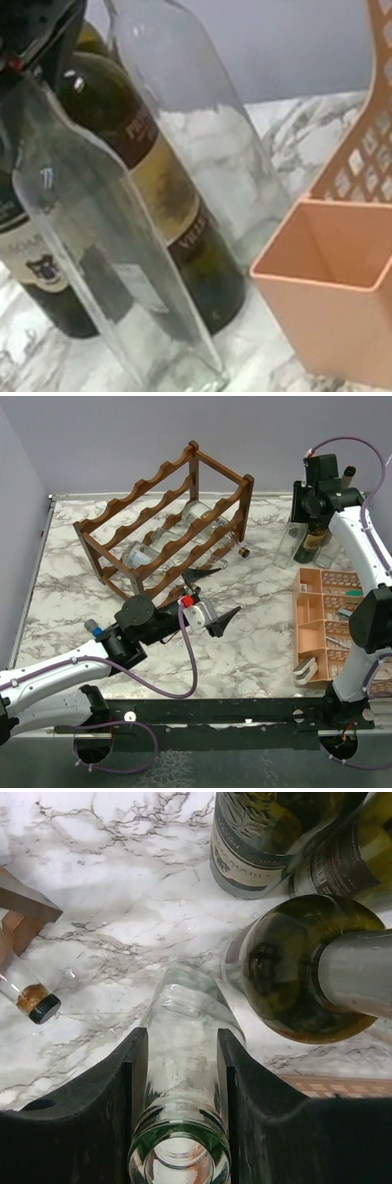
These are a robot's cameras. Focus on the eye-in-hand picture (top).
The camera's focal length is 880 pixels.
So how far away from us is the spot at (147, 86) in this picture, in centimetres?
56.5
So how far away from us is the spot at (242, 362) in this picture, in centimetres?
57.9
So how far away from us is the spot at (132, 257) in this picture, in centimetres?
49.0
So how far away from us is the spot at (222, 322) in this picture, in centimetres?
61.1
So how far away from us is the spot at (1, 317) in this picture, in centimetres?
75.7
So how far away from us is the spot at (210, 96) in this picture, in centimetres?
57.8
